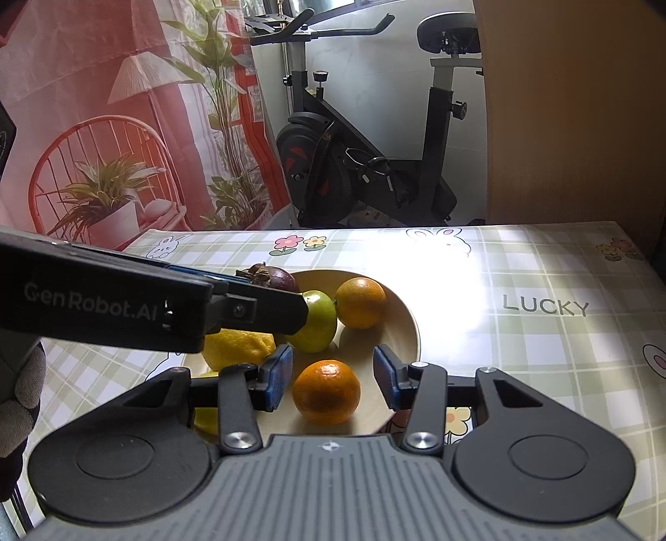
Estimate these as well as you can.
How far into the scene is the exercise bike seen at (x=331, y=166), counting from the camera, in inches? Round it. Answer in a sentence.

From the lens, the exercise bike seen at (x=331, y=166) is about 43 inches away.

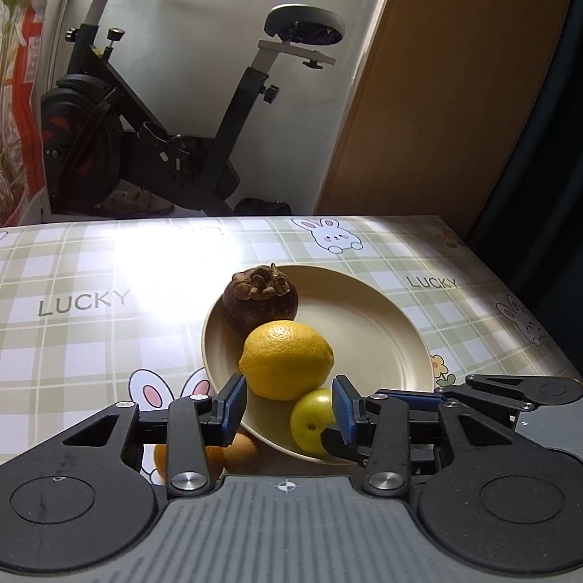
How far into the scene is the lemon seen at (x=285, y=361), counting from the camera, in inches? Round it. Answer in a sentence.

From the lens, the lemon seen at (x=285, y=361) is about 8 inches away.

